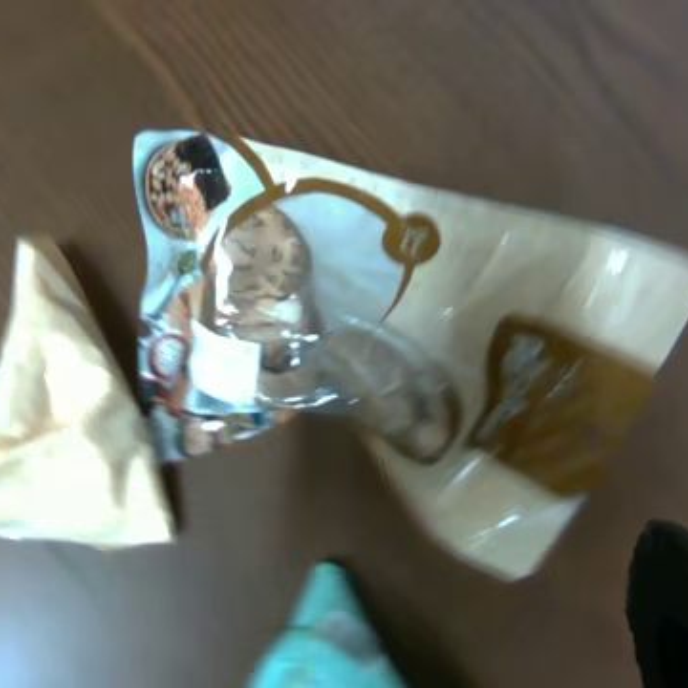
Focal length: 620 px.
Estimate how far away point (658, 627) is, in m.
0.088
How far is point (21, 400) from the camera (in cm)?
25.1
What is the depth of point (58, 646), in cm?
27.7
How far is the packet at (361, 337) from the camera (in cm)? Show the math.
True span ≈ 21.4 cm
Edge pixels: (147, 266), (628, 426)
Span in pixels = √((628 - 147)² + (426 - 266)²) = 507 px
Distance = focal length × true span / span in pixels = 620 × 21.4 / 507 = 26.2 cm
